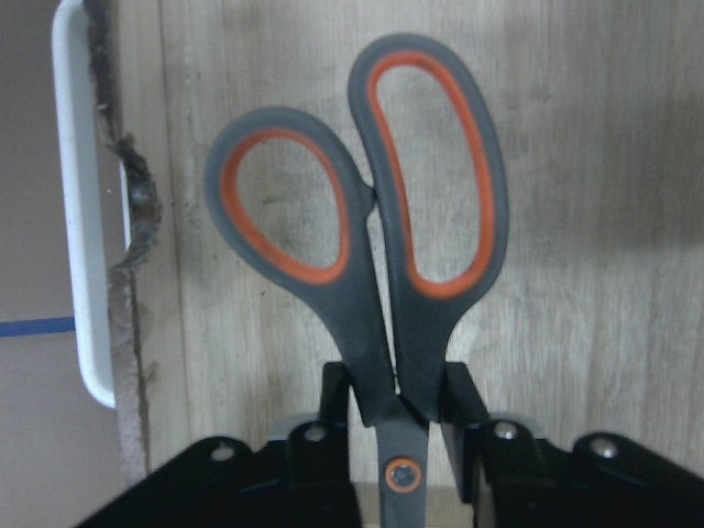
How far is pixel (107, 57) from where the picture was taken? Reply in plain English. Measured from the camera, pixel (107, 57) is 20.2 cm away.
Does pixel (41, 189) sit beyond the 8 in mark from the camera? Yes.
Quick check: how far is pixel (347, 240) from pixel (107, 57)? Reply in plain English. The direct distance between pixel (347, 240) and pixel (107, 57) works out to 13.7 cm.
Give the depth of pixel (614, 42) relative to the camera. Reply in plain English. The estimated depth of pixel (614, 42) from the camera is 23.1 cm.
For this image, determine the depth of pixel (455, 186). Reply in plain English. Measured from the camera, pixel (455, 186) is 24.6 cm away.
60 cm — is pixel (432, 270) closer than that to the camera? Yes.
